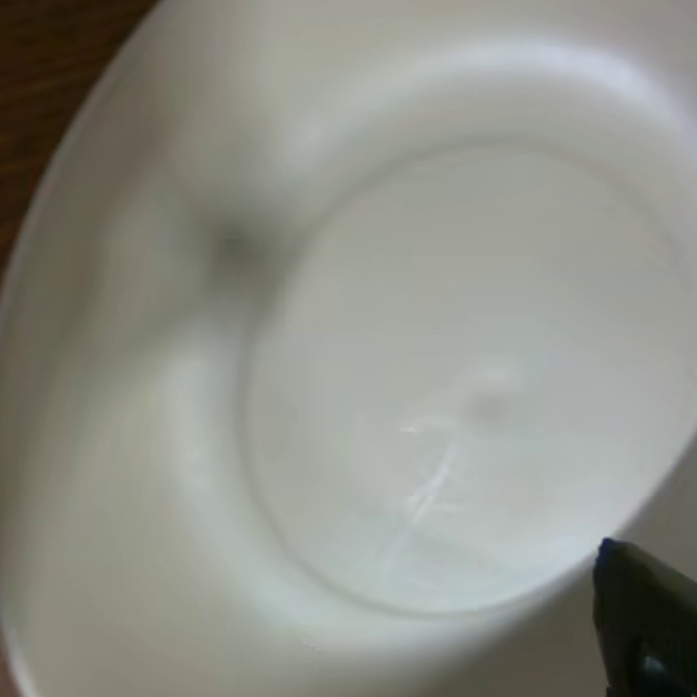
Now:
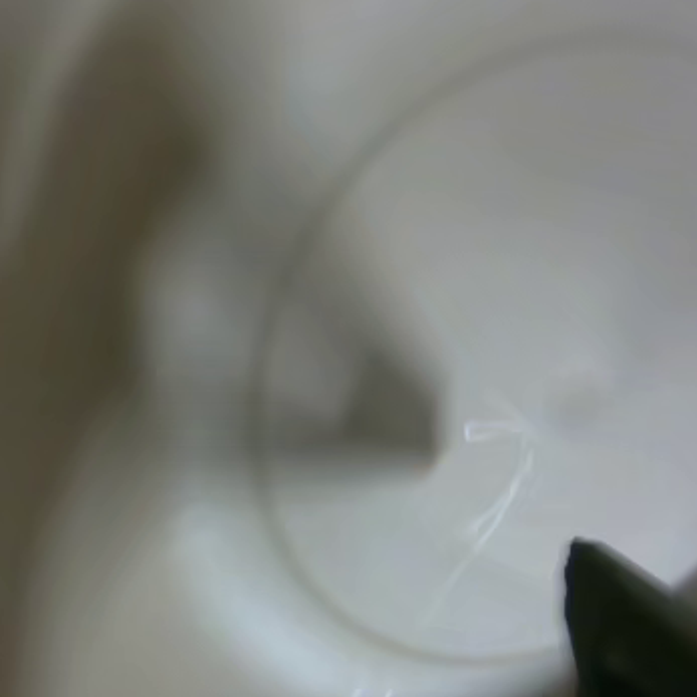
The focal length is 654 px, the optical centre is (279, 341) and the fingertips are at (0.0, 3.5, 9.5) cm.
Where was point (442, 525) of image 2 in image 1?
[386, 500]
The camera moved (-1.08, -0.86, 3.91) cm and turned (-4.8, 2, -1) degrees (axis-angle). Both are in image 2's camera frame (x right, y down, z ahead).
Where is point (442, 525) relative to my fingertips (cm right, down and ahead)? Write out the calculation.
Same point in image 1: (386, 500)
Lens distortion: small
With the camera's turn undone = (386, 500) rotated by (4.8, -2, 1) degrees = (359, 444)
Shift in x = 359 − 442 = -83 px
Pixels from centre = 359 − 279 = 80 px
Depth = (focal length × move right − pixels from centre × move ahead) / shift = (654 × (-1.08) − 80 × 3.91) / (-83) = (-706.32 − 312.8) / (-83) = -1019.12 / (-83) = 12.3 cm
Right of the camera = (x − centre x) × depth / focal length = (442 − 279) × 12.3 / 654 = 3.1 cm
Down from the camera = (y − centre y) × depth / focal length = (525 − 341) × 12.3 / 654 = 3.5 cm
From the fingertips = (right, down, depth) − fingertips = (3.1, 3.5, 12.3) − (0.0, 3.5, 9.5) = (3.1, 0.0, 2.8) cm
Would closing now pinch that exact spot? no
